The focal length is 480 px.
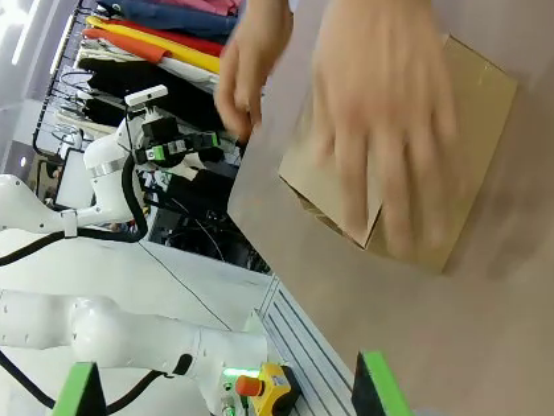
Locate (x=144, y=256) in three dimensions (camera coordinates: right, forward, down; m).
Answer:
(-0.527, 1.863, 0.195)

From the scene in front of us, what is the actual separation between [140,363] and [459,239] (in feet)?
2.113

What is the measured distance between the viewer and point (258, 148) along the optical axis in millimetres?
963

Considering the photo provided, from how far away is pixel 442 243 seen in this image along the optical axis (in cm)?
37.8

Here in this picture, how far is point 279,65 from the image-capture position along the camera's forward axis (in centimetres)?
98.5

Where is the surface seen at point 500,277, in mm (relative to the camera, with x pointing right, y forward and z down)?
(170, 334, 51)

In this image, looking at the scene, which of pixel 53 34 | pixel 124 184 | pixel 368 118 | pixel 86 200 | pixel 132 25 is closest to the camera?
pixel 368 118

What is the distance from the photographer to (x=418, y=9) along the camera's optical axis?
0.925 ft

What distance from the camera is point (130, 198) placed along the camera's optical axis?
2.848 ft

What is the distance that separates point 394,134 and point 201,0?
75.00 inches

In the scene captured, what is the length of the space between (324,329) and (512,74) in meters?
0.340

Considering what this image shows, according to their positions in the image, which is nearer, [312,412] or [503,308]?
[503,308]

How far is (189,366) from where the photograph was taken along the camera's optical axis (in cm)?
86.0

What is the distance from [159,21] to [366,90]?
5.696 ft

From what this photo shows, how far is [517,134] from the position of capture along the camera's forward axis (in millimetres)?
354

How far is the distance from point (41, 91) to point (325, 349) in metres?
6.153

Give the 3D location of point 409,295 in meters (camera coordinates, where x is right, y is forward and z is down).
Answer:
(0.123, 0.426, 0.079)

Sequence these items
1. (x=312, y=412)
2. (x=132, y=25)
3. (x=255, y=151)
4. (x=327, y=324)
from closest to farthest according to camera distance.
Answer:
(x=327, y=324) → (x=312, y=412) → (x=255, y=151) → (x=132, y=25)

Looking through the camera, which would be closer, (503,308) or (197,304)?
(503,308)

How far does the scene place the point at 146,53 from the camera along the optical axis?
180.8 cm

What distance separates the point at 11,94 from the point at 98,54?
12.871ft

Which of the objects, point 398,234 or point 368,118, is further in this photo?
point 398,234

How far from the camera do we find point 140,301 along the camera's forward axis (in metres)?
1.816
